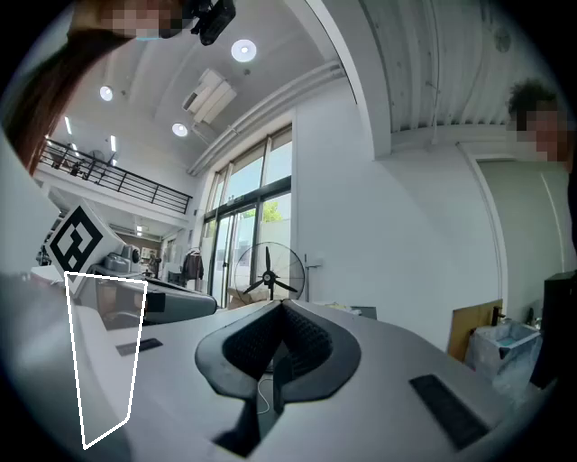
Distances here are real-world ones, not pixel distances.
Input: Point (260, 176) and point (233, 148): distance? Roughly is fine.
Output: I get 1.6 m.
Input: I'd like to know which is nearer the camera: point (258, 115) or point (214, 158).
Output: Going with point (258, 115).
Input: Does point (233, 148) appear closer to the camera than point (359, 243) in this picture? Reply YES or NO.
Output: NO
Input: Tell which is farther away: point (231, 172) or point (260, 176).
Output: Point (231, 172) lies farther out.
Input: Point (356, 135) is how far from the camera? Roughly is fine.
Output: Around 1.5 m.
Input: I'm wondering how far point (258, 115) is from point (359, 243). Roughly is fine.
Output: Somewhere around 3.6 m.
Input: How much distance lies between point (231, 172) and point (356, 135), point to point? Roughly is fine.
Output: 3.4 m or so.
